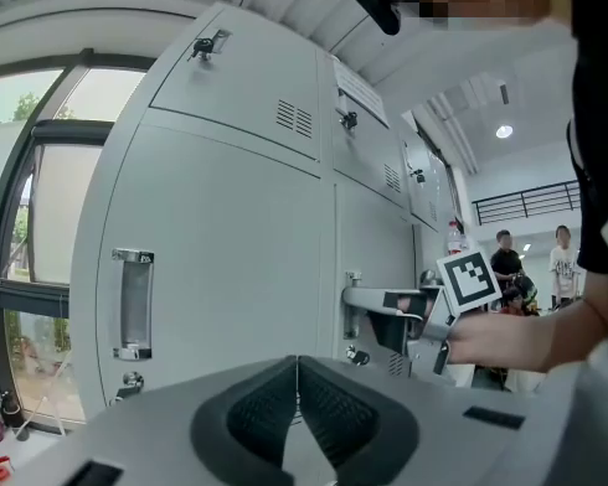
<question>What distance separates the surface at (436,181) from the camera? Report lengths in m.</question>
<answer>0.755 m</answer>
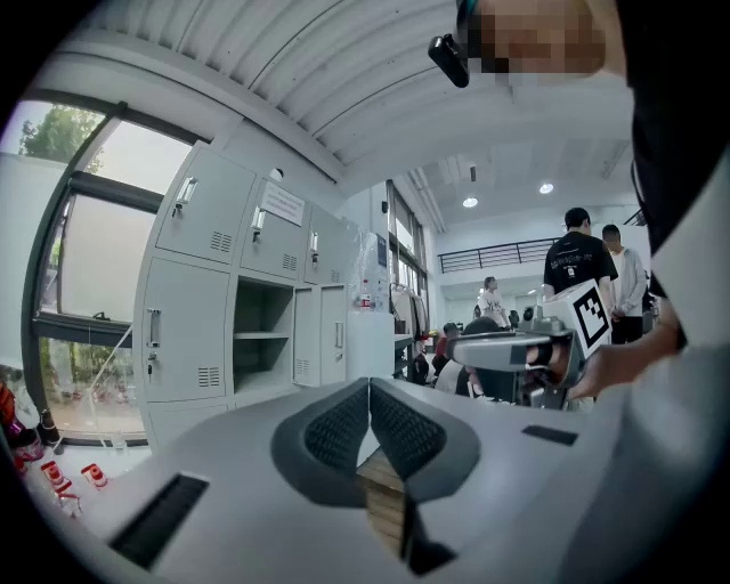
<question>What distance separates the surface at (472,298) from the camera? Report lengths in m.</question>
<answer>5.909 m</answer>
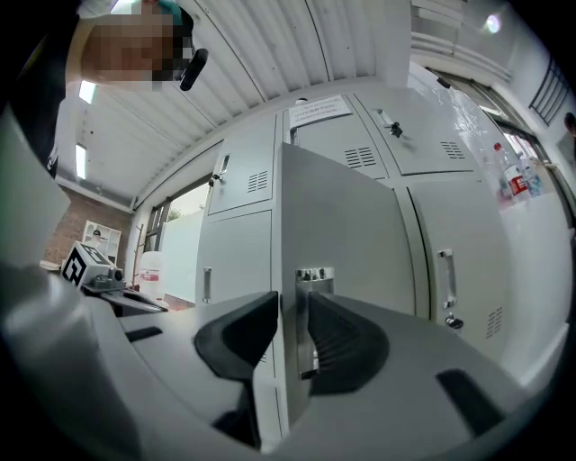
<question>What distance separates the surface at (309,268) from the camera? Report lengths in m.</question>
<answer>0.118 m</answer>
